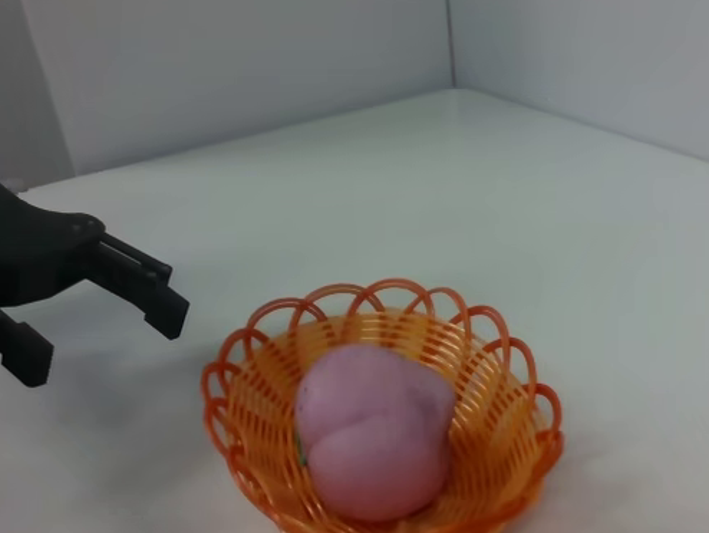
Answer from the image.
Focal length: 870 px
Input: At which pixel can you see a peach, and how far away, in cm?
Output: 372,434, 30.4 cm
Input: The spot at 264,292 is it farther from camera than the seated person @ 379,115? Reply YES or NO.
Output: I don't see the seated person anywhere in the frame.
